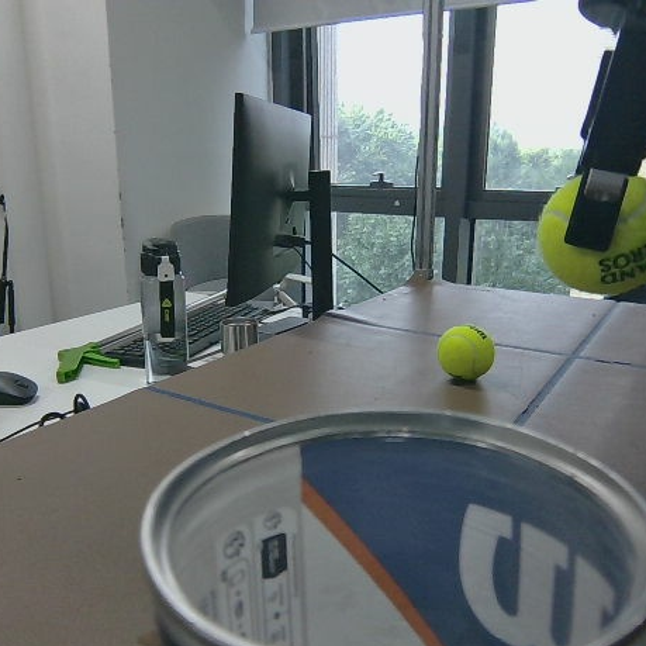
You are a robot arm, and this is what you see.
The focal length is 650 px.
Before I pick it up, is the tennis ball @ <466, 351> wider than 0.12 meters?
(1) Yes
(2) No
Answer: (2)
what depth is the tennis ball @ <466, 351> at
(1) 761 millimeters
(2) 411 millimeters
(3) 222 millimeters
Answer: (1)
